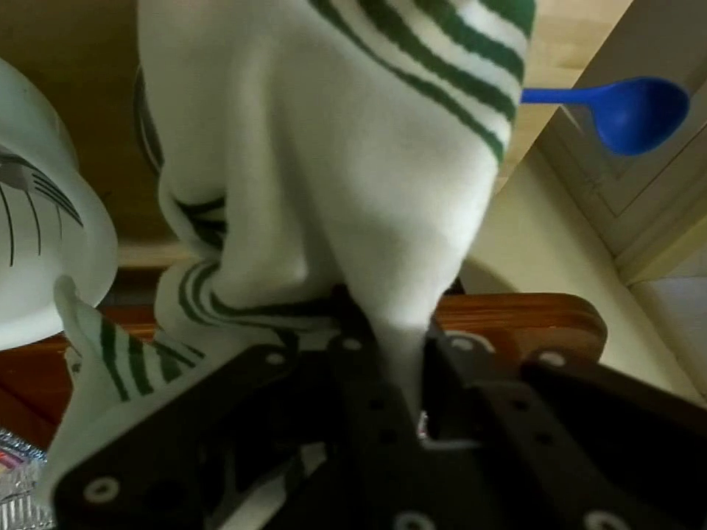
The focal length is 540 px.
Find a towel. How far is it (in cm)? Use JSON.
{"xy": [331, 104], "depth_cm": 12.3}
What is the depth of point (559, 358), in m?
0.119
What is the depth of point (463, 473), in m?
0.089
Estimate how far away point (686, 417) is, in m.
0.100
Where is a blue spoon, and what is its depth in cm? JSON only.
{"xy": [639, 107], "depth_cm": 54.1}
